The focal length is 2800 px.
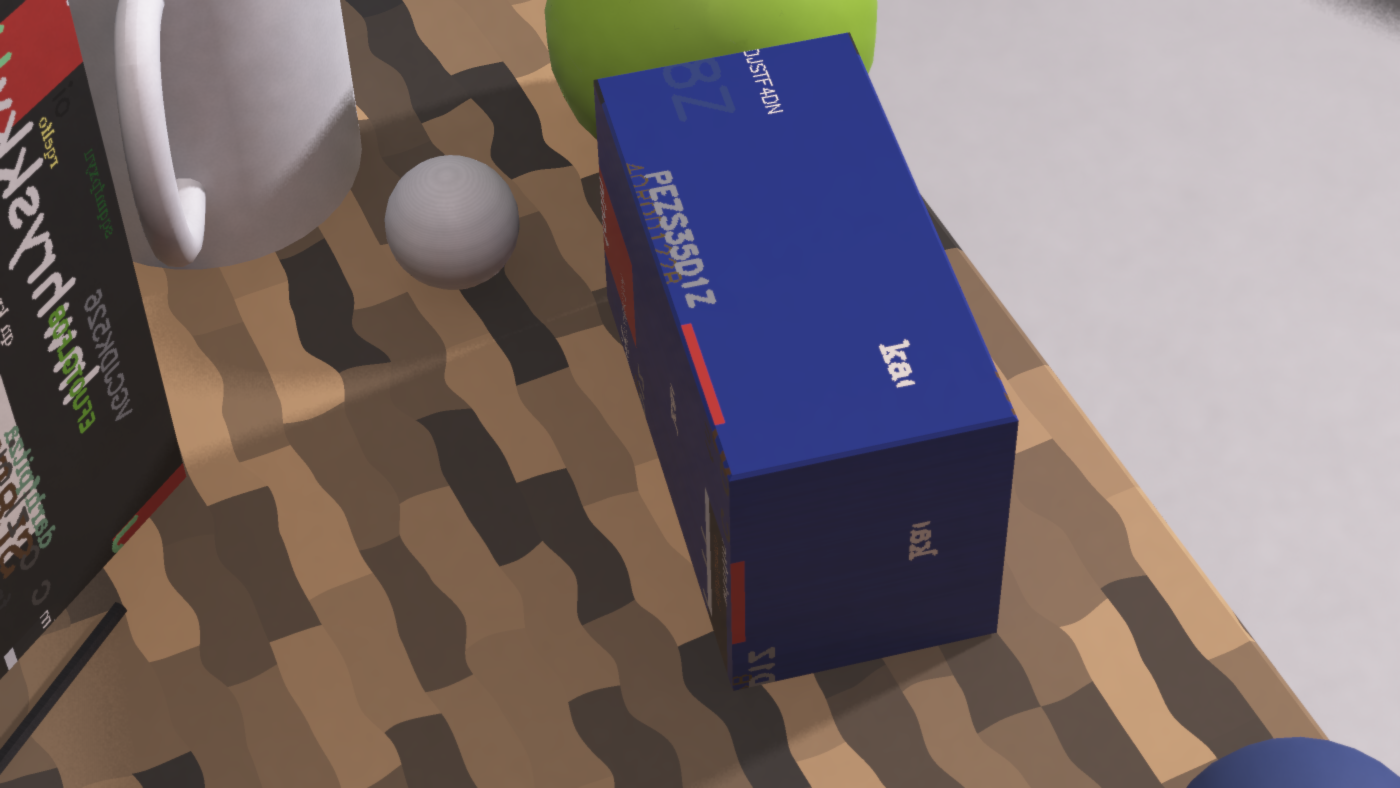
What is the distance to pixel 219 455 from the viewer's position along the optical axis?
0.656 meters

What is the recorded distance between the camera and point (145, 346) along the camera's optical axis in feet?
2.012

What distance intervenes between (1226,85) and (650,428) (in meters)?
1.424

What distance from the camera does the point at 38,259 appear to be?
565 millimetres

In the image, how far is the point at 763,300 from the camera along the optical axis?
58.4cm

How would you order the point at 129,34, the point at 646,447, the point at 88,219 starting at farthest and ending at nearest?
the point at 646,447, the point at 129,34, the point at 88,219

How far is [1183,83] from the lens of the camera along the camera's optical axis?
2008 millimetres

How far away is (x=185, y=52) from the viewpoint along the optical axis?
0.642 metres

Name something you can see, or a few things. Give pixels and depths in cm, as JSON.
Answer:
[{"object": "mug", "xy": [224, 122], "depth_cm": 66.2}]

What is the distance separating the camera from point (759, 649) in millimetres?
599

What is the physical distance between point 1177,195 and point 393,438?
134.6cm

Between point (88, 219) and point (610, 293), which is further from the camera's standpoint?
point (610, 293)

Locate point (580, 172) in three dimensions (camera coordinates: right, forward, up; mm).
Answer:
(-31, 715, 57)

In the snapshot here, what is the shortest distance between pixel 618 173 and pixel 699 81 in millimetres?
29

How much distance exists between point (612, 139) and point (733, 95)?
0.096 feet

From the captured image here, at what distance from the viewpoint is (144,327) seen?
610 mm

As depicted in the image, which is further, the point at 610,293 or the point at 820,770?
the point at 610,293

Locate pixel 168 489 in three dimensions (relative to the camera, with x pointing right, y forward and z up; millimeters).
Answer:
(-123, 646, -22)
